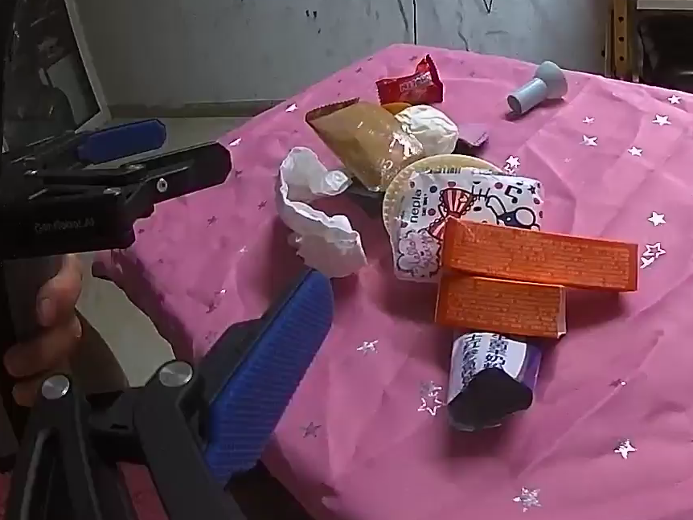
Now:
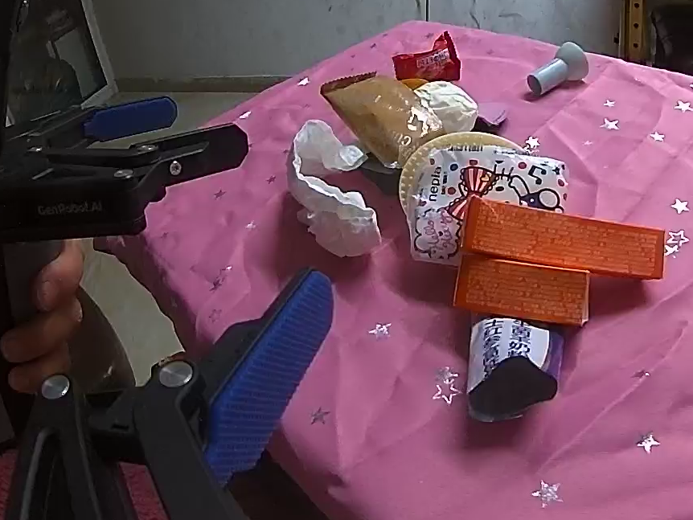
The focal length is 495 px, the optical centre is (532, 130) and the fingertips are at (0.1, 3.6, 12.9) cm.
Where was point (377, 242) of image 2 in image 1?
[362, 263]
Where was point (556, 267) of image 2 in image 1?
[532, 282]
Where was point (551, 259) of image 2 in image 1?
[527, 275]
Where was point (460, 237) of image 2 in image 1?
[440, 256]
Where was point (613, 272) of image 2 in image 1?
[587, 286]
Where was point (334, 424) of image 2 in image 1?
[325, 437]
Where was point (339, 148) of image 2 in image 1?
[325, 173]
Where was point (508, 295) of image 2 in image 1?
[486, 311]
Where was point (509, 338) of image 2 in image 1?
[486, 351]
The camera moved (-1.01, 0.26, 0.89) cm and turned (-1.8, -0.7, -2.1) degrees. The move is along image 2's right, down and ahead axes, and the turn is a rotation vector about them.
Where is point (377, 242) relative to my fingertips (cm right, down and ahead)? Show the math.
Same point in image 1: (362, 263)
Lens distortion: too large to triangulate
Estimated depth ≈ 23.4 cm
Right of the camera ≈ -7.8 cm
Down from the camera ≈ 5.6 cm
Offset = (right, down, depth) - fingertips = (-7.8, 5.6, 23.4) - (0.1, 3.6, 12.9) = (-7.9, 2.0, 10.5) cm
Would the fingertips close on that exact spot? no
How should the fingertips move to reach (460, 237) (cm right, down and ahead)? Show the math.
Same point in image 1: (440, 256)
Lens distortion: too large to triangulate
Estimated depth ≈ 22.4 cm
Right of the camera ≈ -3.4 cm
Down from the camera ≈ 4.9 cm
Offset = (right, down, depth) - fingertips = (-3.4, 4.9, 22.4) - (0.1, 3.6, 12.9) = (-3.5, 1.3, 9.5) cm
Would the fingertips close on that exact spot? no
